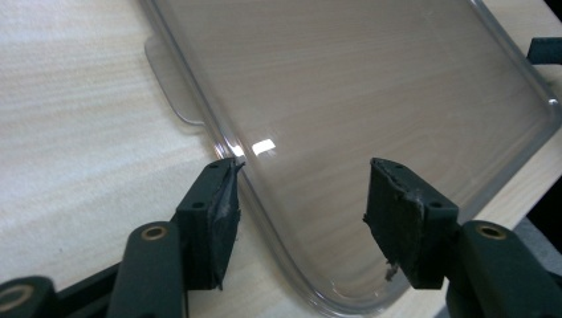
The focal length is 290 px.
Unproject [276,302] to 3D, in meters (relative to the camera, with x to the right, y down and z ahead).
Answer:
(-0.002, 0.052, 0.103)

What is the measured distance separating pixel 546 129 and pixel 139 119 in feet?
1.045

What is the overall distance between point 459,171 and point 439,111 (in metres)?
0.042

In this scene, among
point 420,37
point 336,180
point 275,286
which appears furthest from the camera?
point 420,37

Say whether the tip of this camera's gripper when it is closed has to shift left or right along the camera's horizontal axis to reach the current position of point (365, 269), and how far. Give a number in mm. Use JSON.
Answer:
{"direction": "right", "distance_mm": 26}

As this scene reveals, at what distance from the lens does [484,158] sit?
192 mm

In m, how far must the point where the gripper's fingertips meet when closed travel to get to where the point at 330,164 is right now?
0.026

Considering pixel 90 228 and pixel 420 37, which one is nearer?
pixel 90 228

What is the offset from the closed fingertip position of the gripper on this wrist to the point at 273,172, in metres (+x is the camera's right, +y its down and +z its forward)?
(-0.013, -0.002, 0.008)

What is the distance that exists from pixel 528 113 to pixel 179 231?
30.2cm

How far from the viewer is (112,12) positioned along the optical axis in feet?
0.392

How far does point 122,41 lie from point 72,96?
0.031 metres

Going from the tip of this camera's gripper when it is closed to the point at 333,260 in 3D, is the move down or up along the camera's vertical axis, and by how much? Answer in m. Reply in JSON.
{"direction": "down", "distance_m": 0.034}

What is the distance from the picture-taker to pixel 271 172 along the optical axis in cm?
12.0

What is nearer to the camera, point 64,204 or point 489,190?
point 64,204

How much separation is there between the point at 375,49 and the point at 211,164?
14.8cm

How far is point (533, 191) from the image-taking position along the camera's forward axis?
20.4cm

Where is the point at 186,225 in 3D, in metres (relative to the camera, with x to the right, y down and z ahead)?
(-0.022, 0.015, 0.066)

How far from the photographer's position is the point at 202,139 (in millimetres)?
114

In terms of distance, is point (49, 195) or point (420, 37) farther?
point (420, 37)

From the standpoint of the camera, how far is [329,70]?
0.159 meters

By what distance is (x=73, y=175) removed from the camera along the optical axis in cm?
9.2

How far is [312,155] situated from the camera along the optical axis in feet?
0.435

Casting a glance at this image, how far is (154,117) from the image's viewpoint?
110 millimetres

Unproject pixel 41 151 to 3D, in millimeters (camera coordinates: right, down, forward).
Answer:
(-76, -2, 91)

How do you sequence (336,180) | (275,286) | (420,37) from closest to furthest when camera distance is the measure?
1. (275,286)
2. (336,180)
3. (420,37)
